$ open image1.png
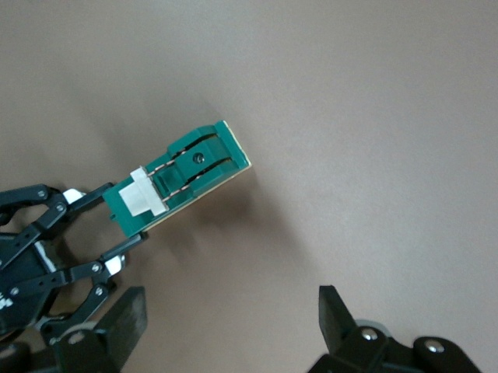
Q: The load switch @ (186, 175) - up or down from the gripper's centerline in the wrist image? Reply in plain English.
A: Go up.
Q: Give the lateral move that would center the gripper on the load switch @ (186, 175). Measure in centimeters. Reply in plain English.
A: 4 cm to the left, more or less.
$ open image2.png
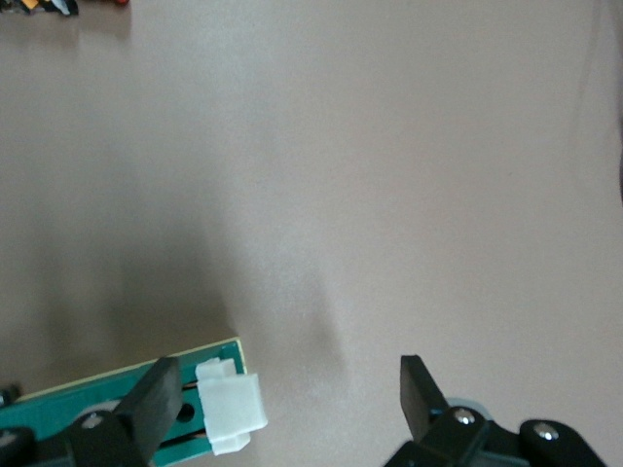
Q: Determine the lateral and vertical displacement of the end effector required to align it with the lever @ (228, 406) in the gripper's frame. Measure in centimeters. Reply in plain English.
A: Needs 3 cm to the left and 1 cm down to point at the lever @ (228, 406).
